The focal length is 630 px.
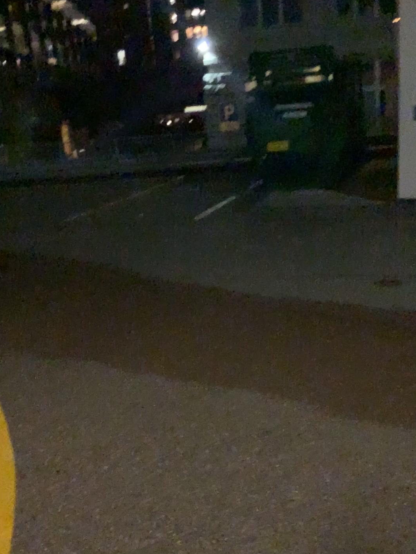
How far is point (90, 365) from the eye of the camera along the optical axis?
431 cm

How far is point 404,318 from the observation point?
15.9ft

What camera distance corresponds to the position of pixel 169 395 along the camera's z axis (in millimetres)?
3723

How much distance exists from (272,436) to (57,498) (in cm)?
108

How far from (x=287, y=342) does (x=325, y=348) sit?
0.98ft

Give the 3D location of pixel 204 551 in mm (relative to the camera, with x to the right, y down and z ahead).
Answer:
(-12, 1007, 2282)

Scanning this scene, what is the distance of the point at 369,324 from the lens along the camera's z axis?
15.7 ft

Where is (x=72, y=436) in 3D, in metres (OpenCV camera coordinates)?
(-0.71, 0.84, 3.29)

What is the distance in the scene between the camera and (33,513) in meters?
2.61

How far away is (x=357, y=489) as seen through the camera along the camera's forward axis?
2608mm

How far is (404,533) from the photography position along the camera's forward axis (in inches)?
90.4

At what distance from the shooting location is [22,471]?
2.96m

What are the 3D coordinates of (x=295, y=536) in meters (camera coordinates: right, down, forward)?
(0.33, 0.97, 2.33)

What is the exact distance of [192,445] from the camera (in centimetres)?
310
